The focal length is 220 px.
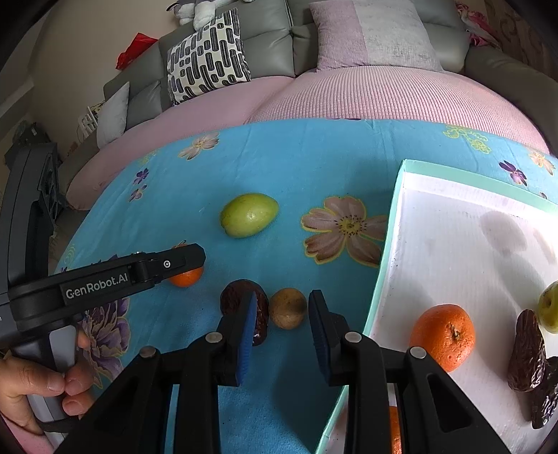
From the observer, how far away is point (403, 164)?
0.514ft

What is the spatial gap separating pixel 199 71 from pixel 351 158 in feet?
2.604

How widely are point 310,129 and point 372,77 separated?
0.990 feet

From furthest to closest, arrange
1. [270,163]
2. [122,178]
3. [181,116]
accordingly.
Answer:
1. [181,116]
2. [122,178]
3. [270,163]

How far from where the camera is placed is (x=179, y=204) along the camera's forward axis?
26.1cm

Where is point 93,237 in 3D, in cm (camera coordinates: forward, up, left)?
(29.1, -1.3, 33.6)

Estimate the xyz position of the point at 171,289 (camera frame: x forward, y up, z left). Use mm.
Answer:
(178, -56, 99)

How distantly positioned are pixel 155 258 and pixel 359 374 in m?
0.123

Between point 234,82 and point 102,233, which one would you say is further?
point 234,82

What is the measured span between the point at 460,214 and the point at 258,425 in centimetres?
22.2

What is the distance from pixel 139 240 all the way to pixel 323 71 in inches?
25.54

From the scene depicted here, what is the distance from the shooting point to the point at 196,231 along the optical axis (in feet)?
0.722

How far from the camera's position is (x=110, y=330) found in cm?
16.2

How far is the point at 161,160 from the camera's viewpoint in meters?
0.381

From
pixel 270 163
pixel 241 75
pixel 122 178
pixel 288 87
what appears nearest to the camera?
pixel 270 163

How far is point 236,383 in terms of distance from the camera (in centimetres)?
6.1

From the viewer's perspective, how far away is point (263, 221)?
0.613 feet

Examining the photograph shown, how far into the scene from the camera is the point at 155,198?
29.4 centimetres

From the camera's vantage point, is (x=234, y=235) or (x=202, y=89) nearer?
(x=234, y=235)

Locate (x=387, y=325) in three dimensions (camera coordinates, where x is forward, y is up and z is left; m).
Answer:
(0.113, -0.060, -0.067)

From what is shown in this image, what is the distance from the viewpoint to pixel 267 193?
0.226 metres

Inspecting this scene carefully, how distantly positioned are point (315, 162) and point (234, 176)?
9.9 cm

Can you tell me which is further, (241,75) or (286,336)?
(241,75)
